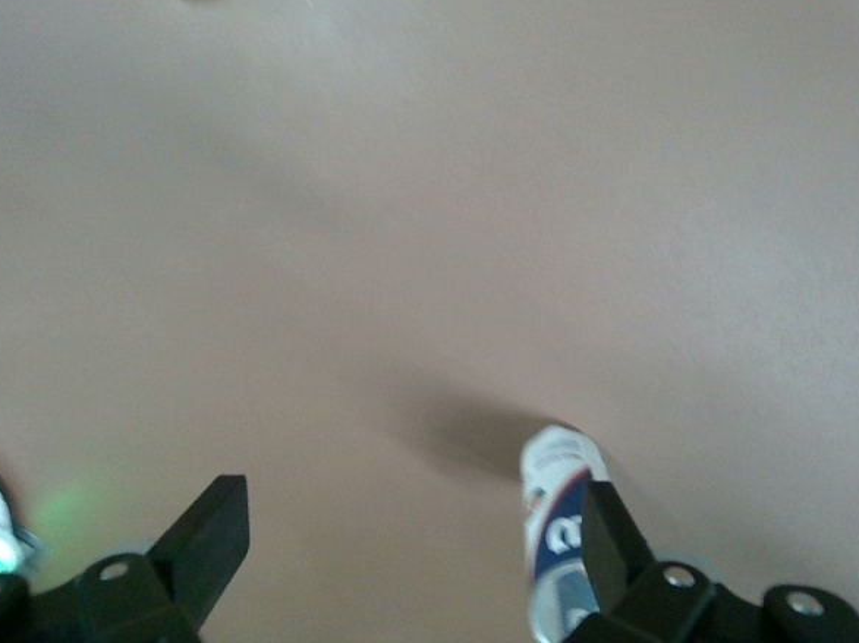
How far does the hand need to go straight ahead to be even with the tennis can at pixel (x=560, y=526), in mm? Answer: 209
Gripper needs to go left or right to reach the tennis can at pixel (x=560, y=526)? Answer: right
